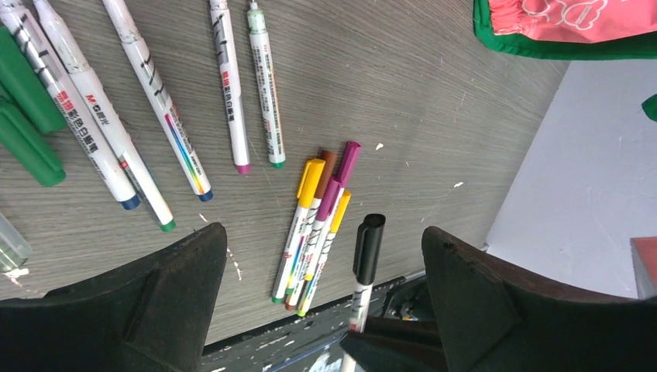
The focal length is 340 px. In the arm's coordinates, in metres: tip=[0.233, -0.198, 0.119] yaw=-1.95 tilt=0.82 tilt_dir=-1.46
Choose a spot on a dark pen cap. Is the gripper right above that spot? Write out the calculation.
Dark pen cap: pixel (370, 229)
Going straight down, the gripper lands at: (213, 156)
Error right in the picture ≈ 0.026 m
Error up in the picture ≈ -0.011 m
Picture right, in the arm's axes = (cos(yaw), sin(yaw)) = (cos(-1.95), sin(-1.95)) = (-0.370, -0.929)
Picture up, in the arm's axes = (-sin(yaw), cos(yaw)) = (0.929, -0.370)
Move = error right × picture right + error up × picture up = 0.026 × (-0.370, -0.929) + (-0.011) × (0.929, -0.370) = (-0.020, -0.020) m
Goal = tip + move = (0.233, -0.198) + (-0.020, -0.020) = (0.213, -0.218) m
Distance to move = √((-0.020)² + (-0.020)²) = 0.028 m
Lined up (within 0.02 m)? 0.028 ≥ 0.02, so no
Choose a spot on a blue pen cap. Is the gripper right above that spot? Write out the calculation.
Blue pen cap: pixel (131, 203)
Going straight down, the gripper lands at: (213, 156)
Error right in the picture ≈ -0.053 m
Error up in the picture ≈ -0.009 m
Picture right, in the arm's axes = (cos(yaw), sin(yaw)) = (cos(-1.95), sin(-1.95)) = (-0.370, -0.929)
Picture up, in the arm's axes = (-sin(yaw), cos(yaw)) = (0.929, -0.370)
Move = error right × picture right + error up × picture up = -0.053 × (-0.370, -0.929) + (-0.009) × (0.929, -0.370) = (0.011, 0.053) m
Goal = tip + move = (0.233, -0.198) + (0.011, 0.053) = (0.244, -0.145) m
Distance to move = √(0.011² + 0.053²) = 0.054 m
Lined up (within 0.02 m)? 0.054 ≥ 0.02, so no
